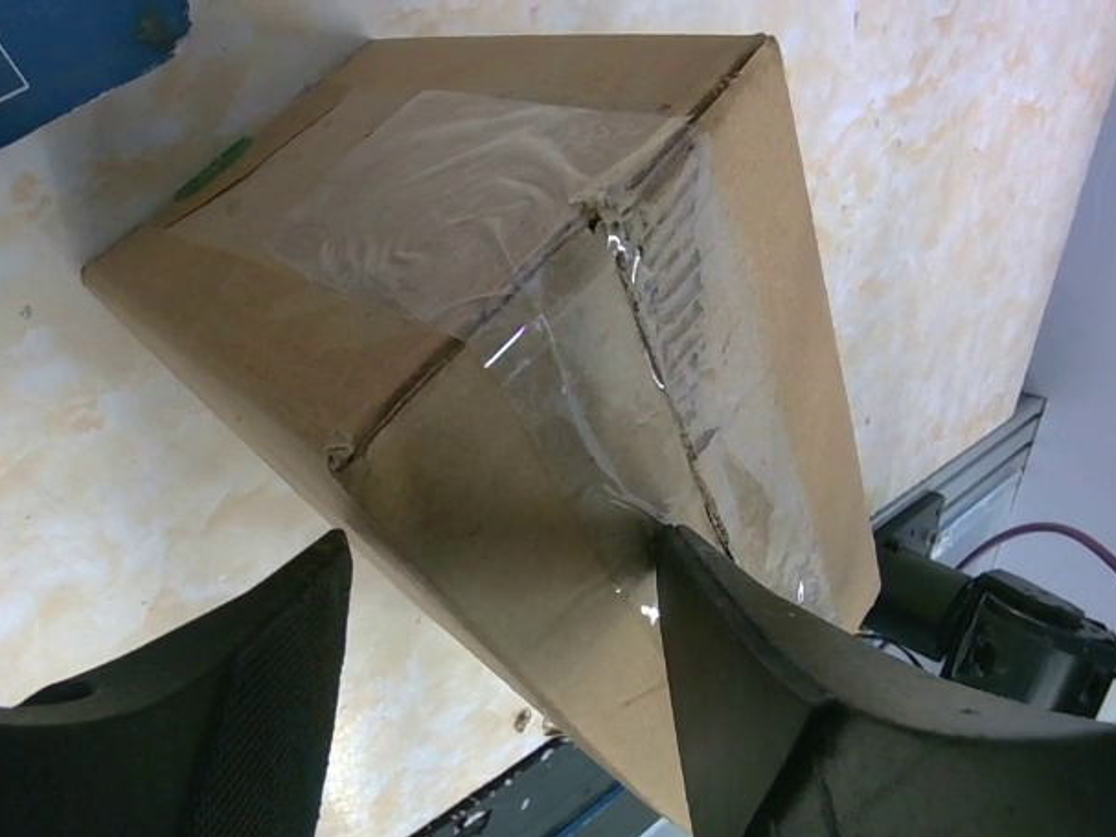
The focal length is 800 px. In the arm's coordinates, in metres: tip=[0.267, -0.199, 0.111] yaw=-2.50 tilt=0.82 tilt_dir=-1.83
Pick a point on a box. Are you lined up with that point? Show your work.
Box: at (480, 293)
Where the gripper would land if lowered vertically: (507, 544)
Gap right in the image ≈ -0.021 m
Gap up in the image ≈ 0.053 m
Image right, in the arm's axes = (cos(yaw), sin(yaw)) = (cos(-2.50), sin(-2.50)) = (-0.801, -0.598)
Image up, in the arm's axes = (-sin(yaw), cos(yaw)) = (0.598, -0.801)
Move = gap right · image right + gap up · image up = -0.021 · (-0.801, -0.598) + 0.053 · (0.598, -0.801) = (0.049, -0.030) m
New position = tip + move = (0.267, -0.199) + (0.049, -0.030) = (0.316, -0.229) m
Distance to move = √(0.049² + (-0.030)²) = 0.057 m
Lined up (within 0.02 m)? 0.057 ≥ 0.02, so no
